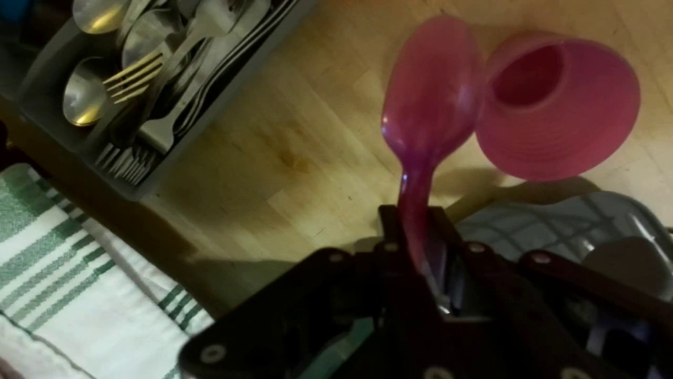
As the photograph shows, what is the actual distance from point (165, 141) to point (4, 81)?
143mm

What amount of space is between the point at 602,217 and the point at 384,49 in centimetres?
20.1

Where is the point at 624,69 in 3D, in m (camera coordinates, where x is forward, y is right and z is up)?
(0.182, 0.134, 0.057)

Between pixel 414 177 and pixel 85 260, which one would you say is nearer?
pixel 414 177

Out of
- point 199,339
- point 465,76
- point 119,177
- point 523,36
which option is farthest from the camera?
point 119,177

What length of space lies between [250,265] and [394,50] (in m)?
0.278

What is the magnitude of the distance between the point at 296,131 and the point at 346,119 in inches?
1.84

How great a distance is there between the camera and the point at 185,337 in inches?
11.91

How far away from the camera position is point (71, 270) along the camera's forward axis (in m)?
0.273

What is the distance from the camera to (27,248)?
0.867ft

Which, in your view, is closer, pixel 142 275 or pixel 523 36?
pixel 523 36

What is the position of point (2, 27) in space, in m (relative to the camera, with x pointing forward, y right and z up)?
(0.311, -0.271, 0.132)

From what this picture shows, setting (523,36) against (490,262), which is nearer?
(490,262)

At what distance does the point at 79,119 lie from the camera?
33.4cm

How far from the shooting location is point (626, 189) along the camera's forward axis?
0.292 m

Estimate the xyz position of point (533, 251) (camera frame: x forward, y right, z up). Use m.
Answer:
(0.123, 0.062, -0.019)

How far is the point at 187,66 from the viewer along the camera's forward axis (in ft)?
0.953

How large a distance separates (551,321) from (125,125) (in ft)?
1.091

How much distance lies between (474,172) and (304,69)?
0.522ft

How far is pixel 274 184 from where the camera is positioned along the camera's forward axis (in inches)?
14.43

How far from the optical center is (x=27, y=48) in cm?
32.3

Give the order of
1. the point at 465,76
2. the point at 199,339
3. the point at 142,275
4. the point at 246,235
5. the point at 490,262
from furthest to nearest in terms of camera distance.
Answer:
the point at 246,235 → the point at 142,275 → the point at 465,76 → the point at 490,262 → the point at 199,339

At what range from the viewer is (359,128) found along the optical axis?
0.317m
